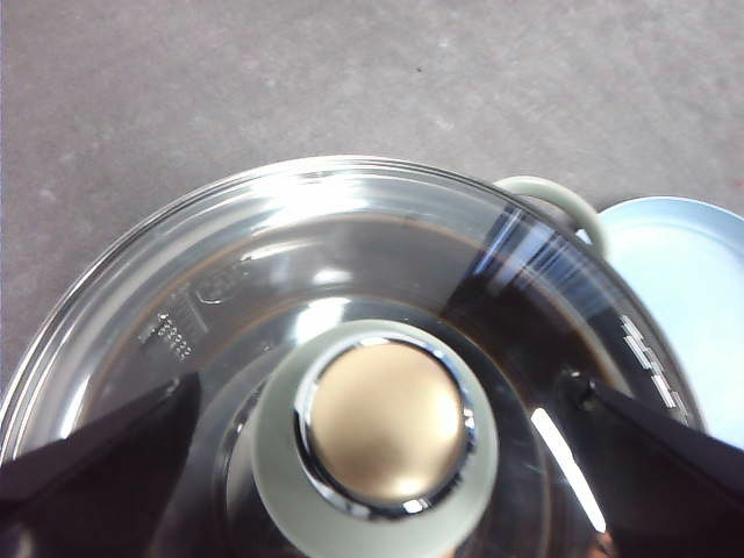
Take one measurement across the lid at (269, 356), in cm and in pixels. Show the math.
True size: about 23.6 cm
Endpoints: (24, 356), (670, 356)
Apparent size = 670 - 24 = 646 px
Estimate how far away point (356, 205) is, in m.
0.228
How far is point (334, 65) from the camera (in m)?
0.440
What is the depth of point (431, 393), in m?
0.137
